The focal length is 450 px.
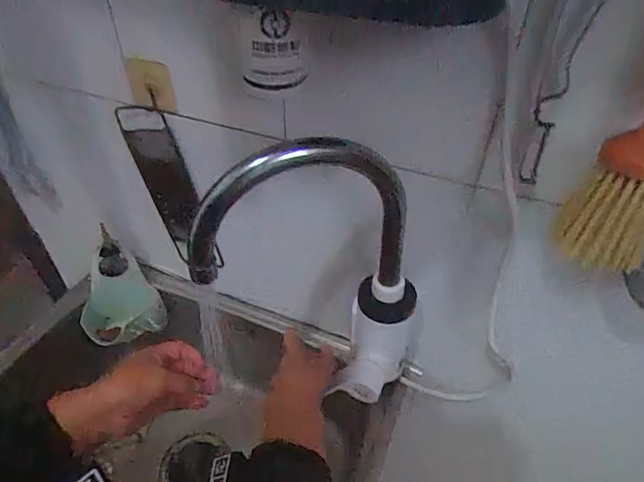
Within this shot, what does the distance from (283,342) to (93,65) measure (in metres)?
0.468

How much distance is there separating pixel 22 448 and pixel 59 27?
49.2cm

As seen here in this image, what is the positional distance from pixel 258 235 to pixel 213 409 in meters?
0.329

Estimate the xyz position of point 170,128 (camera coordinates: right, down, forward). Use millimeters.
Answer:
(-191, -142, 560)

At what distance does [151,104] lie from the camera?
55.7cm

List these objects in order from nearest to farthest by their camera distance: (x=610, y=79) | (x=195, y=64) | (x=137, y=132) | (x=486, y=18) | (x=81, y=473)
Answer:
(x=486, y=18) < (x=610, y=79) < (x=81, y=473) < (x=195, y=64) < (x=137, y=132)

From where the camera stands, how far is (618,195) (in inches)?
12.59

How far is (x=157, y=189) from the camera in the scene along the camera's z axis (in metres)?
0.623

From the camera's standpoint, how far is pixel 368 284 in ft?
1.575

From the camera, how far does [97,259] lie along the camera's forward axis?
0.735m

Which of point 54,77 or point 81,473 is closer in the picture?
point 81,473

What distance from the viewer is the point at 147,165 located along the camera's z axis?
60.5cm

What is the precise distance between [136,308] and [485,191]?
0.584 m

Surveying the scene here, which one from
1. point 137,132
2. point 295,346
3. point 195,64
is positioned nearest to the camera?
point 195,64

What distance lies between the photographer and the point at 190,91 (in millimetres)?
496

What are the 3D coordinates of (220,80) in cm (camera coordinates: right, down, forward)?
(-10.0, -15.9, 44.1)

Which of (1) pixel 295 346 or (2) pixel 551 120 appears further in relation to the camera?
(1) pixel 295 346

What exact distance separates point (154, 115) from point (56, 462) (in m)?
0.386

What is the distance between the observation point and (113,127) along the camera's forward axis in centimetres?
59.3

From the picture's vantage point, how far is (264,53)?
360mm

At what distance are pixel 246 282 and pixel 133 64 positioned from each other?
33.1 cm

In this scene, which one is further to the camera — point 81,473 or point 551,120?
point 81,473

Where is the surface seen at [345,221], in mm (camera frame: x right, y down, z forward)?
(27, -23, 507)
